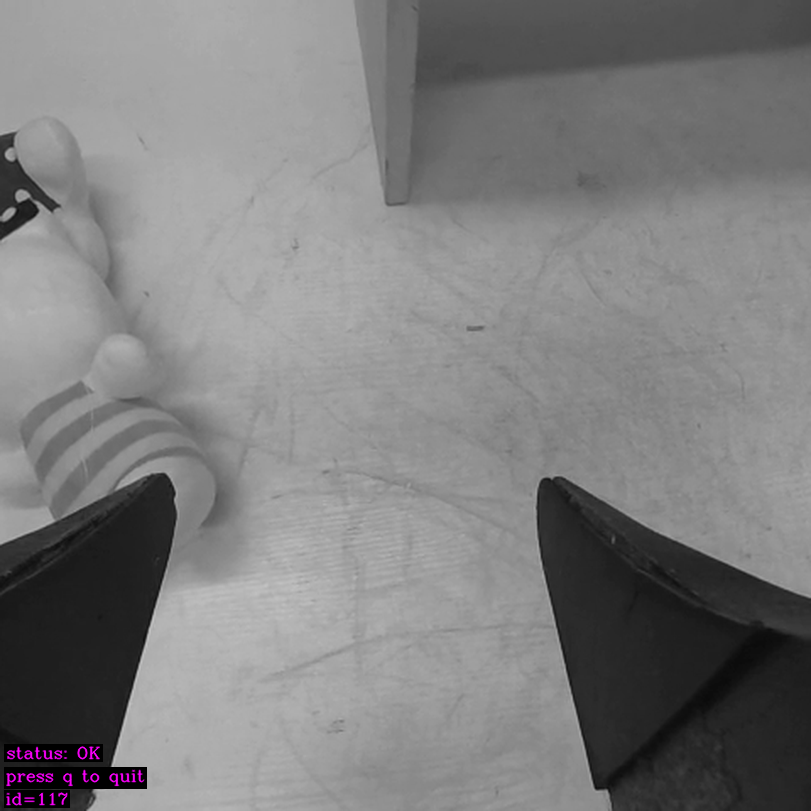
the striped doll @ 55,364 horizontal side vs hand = Left.
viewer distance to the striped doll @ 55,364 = 30 centimetres.
